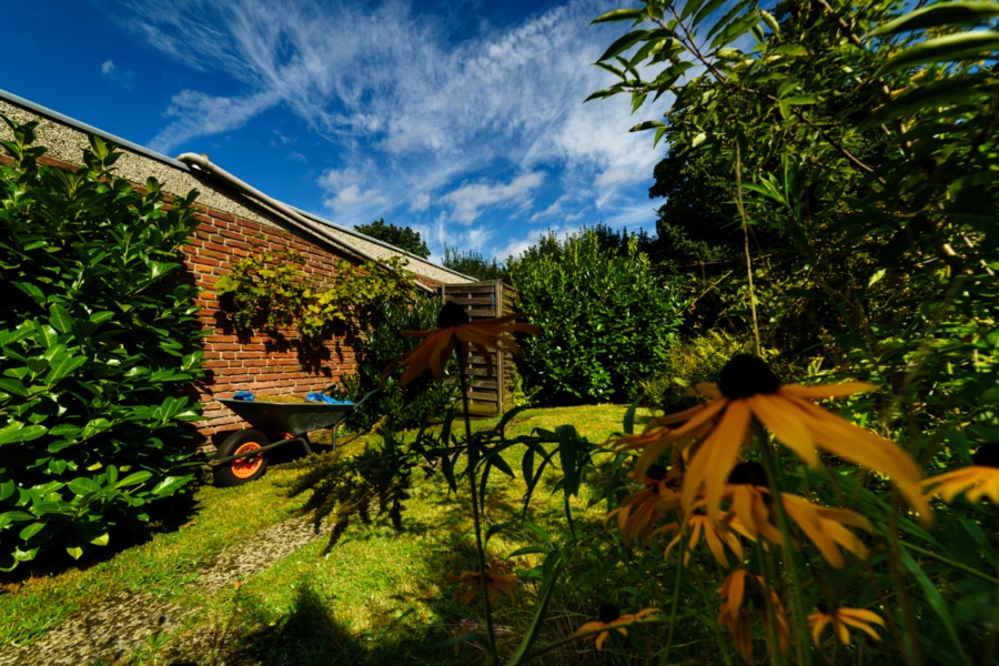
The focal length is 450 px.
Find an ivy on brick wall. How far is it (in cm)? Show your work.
Location: (306, 293)
Edges: (218, 293), (413, 289)
Apparent size = sqrt((413 - 218)**2 + (293 - 289)**2) = 195 px
Actual size ~ 157.8 cm
Depth = focal length * actual size / apparent size = 450 * 157.8 / 195 = 364.2 cm
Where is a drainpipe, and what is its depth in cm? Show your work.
Location: (284, 209)
Edges: (178, 155), (433, 293)
Apparent size = sqrt((433 - 178)**2 + (293 - 155)**2) = 290 px
Actual size ~ 218.0 cm
Depth = focal length * actual size / apparent size = 450 * 218.0 / 290 = 338.3 cm
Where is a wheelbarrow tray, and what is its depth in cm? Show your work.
Location: (289, 415)
Edges: (219, 401), (345, 417)
Apparent size = sqrt((345 - 219)**2 + (417 - 401)**2) = 127 px
Actual size ~ 86.2 cm
Depth = focal length * actual size / apparent size = 450 * 86.2 / 127 = 305.4 cm
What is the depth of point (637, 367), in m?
5.404
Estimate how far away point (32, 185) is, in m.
1.954
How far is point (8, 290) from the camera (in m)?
1.985
